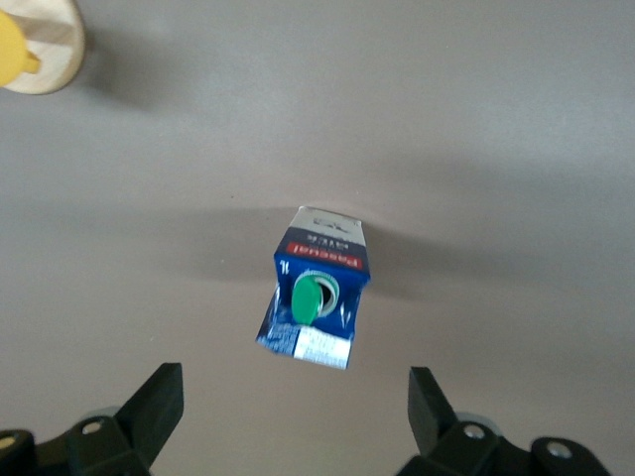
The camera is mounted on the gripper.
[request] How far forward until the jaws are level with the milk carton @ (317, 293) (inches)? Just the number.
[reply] 3.9
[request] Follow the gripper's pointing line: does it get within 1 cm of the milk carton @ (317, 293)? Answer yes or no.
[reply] No
